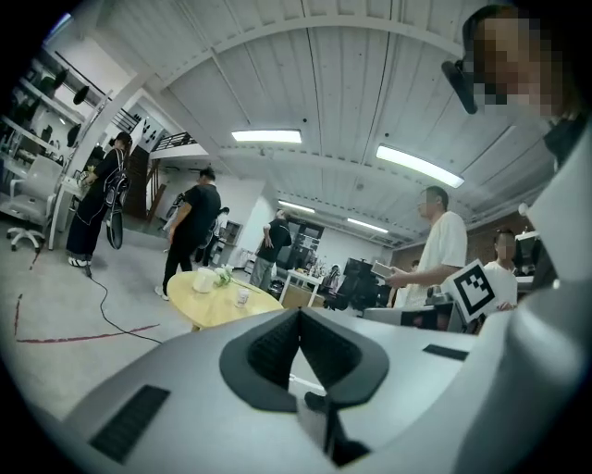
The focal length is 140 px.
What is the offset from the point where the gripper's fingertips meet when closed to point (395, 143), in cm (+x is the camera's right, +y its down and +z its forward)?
(137.1, -137.6, 136.9)

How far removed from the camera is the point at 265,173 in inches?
145.05

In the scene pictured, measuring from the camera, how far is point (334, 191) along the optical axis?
3373 mm

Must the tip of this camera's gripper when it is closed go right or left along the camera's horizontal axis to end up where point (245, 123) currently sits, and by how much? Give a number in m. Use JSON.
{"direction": "left", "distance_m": 0.936}

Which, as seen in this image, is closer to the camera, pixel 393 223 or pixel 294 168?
pixel 294 168

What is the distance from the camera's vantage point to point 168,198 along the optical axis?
416.8 centimetres

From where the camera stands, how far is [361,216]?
12.985 ft

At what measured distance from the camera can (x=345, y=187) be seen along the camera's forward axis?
119.44 inches

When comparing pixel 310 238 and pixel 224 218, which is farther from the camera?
pixel 310 238

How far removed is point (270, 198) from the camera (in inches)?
177.66

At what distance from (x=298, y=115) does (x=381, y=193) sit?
2.220 meters

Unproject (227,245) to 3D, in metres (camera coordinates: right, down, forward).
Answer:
(-1.833, 0.188, 3.469)

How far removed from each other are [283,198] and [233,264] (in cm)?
265.5

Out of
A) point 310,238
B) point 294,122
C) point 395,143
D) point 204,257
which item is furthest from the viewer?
point 310,238

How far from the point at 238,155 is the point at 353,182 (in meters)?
2.717

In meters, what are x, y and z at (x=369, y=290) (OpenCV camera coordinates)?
(1.907, 1.345, 3.277)

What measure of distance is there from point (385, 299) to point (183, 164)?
7516 millimetres

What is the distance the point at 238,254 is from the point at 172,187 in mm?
4206

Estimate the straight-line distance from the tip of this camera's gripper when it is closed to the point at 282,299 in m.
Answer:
2.423

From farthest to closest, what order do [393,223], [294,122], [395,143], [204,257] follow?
[393,223]
[204,257]
[294,122]
[395,143]

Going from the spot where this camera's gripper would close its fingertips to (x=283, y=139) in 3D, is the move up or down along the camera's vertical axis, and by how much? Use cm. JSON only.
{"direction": "up", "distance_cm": 145.6}

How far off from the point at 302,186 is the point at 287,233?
2.057 metres

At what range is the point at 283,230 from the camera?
2154 mm

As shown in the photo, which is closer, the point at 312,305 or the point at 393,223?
the point at 312,305

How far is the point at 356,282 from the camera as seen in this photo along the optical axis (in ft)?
8.195

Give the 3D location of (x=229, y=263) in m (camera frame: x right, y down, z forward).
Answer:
(-1.786, 0.664, 3.513)

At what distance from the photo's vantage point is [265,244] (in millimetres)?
2093
